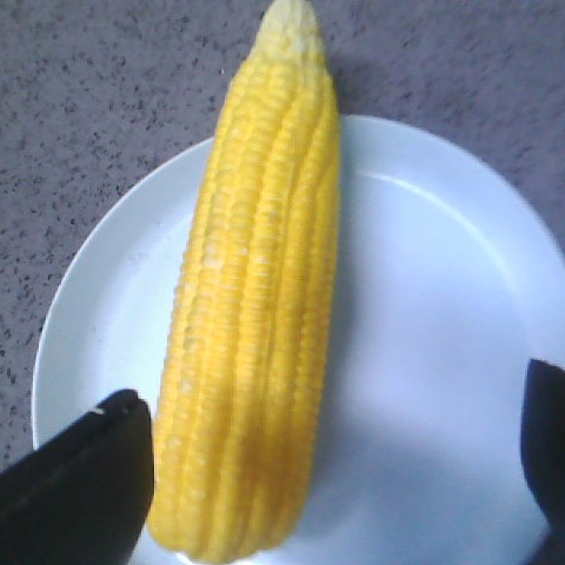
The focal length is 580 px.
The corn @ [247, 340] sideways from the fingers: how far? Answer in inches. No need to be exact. 1 in left
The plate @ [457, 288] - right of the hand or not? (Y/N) Y
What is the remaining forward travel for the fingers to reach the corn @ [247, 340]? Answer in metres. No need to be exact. 0.05 m
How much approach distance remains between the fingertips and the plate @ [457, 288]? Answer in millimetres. 96 mm
